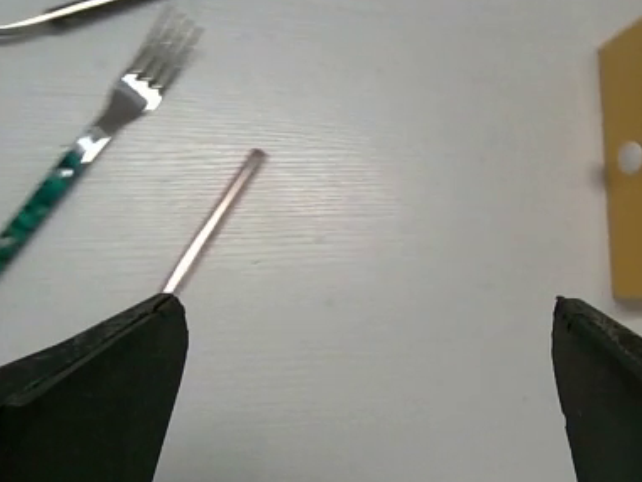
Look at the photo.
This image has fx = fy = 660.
Q: What's the distance from my viewpoint to the surface at <204, 243>, in m?
A: 0.391 metres
Q: Compare the depth of the surface at <361, 391> and the surface at <36, 425>; which is closer to the camera?
A: the surface at <36, 425>
Q: the depth at the surface at <98, 346>, in m?
A: 0.113 metres
Q: How far is the surface at <312, 388> away from the surface at <361, 391>, in m?
A: 0.030 metres
Q: Any idea how far the surface at <98, 346> is from the surface at <351, 391>, in m?
A: 0.300 metres
Q: How far is the surface at <204, 243> from the surface at <36, 425>, in m?
A: 0.301 metres
Q: Give me the depth of the surface at <351, 391>. (Unit: m)
A: 0.399 metres
